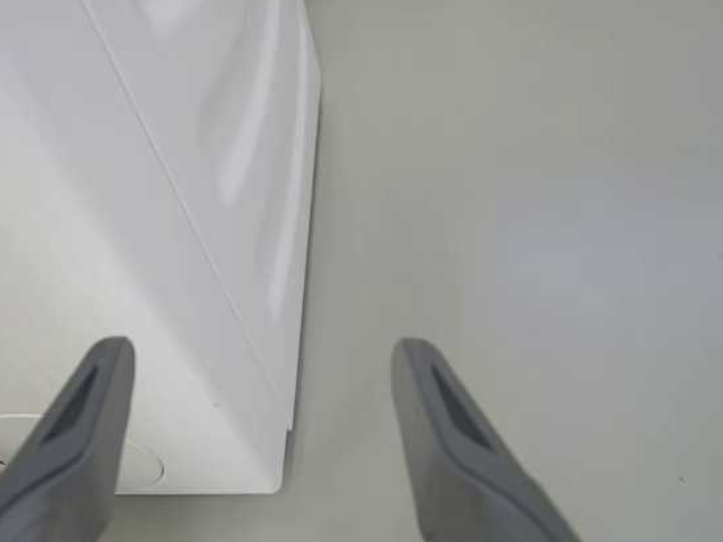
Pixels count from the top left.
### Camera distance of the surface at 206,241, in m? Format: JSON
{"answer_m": 0.275}

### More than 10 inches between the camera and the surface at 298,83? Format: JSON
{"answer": true}

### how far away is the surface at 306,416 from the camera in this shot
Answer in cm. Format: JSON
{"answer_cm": 40.6}

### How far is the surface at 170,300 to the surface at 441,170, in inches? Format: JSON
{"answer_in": 12.9}

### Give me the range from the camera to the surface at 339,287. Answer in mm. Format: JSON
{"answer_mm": 467}

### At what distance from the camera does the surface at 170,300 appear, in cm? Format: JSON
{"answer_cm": 23.4}

